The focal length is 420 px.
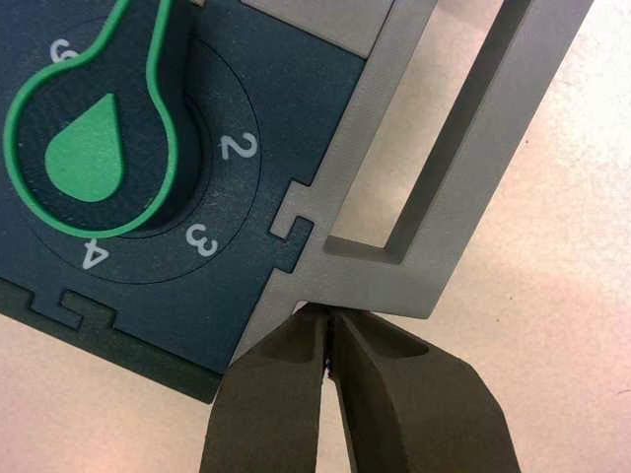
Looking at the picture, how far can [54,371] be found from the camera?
0.217 m

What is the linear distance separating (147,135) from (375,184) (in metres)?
0.125

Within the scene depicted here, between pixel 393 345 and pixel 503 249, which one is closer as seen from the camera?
pixel 393 345

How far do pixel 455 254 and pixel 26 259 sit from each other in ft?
0.394

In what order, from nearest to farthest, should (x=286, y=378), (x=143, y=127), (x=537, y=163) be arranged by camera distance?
(x=286, y=378)
(x=143, y=127)
(x=537, y=163)

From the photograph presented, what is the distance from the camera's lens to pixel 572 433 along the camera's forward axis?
0.223 m

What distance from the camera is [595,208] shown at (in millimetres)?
206

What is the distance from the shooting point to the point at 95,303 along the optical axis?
0.118 m

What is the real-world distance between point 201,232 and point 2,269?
6.0cm

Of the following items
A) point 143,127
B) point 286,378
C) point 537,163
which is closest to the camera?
point 286,378

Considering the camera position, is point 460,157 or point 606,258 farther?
point 606,258

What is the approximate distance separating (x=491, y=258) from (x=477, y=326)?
0.116 feet

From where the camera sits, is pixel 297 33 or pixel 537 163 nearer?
pixel 297 33

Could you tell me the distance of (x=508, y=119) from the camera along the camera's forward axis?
0.351ft

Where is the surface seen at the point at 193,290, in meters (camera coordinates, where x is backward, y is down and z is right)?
(-0.117, 0.015, -0.034)

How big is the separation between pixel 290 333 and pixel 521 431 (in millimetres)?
183

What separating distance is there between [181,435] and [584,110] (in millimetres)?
260

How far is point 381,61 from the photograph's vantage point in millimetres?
103

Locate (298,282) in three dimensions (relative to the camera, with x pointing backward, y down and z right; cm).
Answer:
(-11.6, 1.3, -0.5)

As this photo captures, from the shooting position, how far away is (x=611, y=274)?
211 mm

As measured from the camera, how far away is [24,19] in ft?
0.337

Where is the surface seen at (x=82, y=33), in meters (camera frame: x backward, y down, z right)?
(-0.103, -0.051, -0.059)

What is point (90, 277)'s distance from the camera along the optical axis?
0.117 metres
